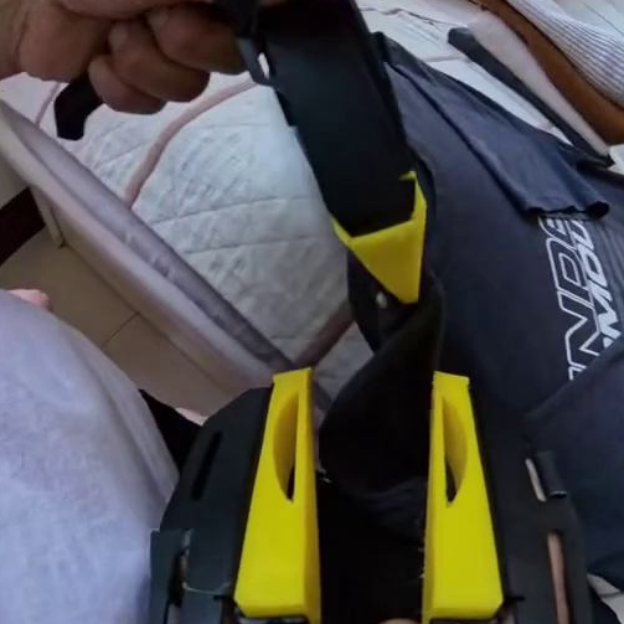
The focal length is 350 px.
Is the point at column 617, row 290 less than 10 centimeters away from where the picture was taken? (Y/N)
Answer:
N
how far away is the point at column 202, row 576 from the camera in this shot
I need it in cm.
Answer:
Roughly 5.7 centimeters from the viewpoint.
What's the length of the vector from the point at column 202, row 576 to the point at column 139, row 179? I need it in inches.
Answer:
Roughly 10.5 inches.
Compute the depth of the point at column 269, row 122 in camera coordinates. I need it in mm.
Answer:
244 millimeters from the camera.
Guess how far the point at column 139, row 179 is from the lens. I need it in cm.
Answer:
Roughly 24.7 centimeters from the viewpoint.
